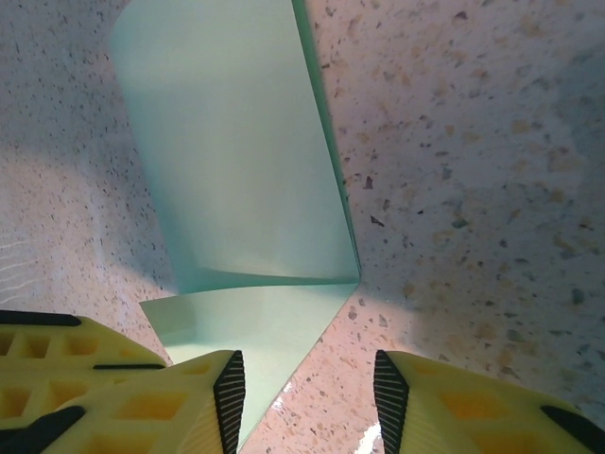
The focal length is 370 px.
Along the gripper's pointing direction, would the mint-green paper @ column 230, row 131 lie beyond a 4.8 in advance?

no

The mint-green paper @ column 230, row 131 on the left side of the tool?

yes

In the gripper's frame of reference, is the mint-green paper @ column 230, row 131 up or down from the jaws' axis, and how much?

up by 1.9 in

